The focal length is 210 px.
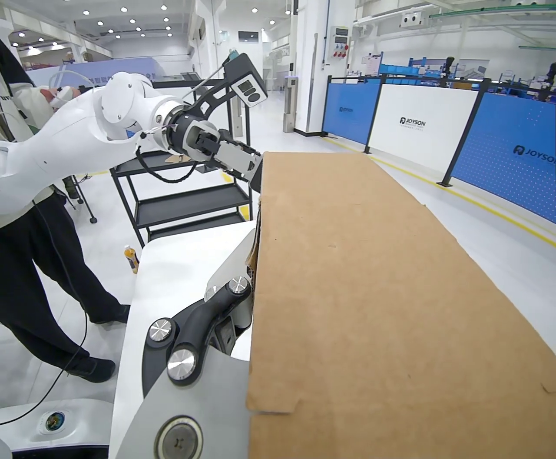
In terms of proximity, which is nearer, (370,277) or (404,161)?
(370,277)

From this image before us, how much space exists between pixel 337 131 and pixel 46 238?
14.066 feet

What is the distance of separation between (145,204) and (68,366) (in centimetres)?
87.7

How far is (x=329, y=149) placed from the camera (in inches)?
139.83

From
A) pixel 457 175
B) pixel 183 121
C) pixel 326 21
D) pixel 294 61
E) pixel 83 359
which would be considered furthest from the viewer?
pixel 294 61

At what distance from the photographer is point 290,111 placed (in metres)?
4.231

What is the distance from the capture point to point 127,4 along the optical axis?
3.871 meters

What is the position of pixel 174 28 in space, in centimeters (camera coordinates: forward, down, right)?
(431.9, -436.0, -195.2)

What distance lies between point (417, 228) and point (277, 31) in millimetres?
6333

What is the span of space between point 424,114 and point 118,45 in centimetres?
607.9

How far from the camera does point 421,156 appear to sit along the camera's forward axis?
106.99 inches

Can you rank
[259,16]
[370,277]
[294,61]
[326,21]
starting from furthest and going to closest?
[259,16] → [294,61] → [326,21] → [370,277]

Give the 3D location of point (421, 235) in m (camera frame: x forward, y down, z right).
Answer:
(0.077, 0.003, 0.060)

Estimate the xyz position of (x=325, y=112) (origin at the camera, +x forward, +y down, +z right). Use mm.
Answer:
(4039, -2256, 1200)

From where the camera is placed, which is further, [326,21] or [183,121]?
[326,21]

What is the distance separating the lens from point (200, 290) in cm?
46.8

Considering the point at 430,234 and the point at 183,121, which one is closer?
the point at 430,234

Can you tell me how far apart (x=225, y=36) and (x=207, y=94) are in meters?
5.534

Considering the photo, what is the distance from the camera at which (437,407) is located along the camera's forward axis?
39 millimetres

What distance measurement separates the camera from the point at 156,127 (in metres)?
0.282

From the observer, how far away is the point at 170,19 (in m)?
4.207

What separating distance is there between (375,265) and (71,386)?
137.0cm

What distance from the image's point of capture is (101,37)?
162.31 inches
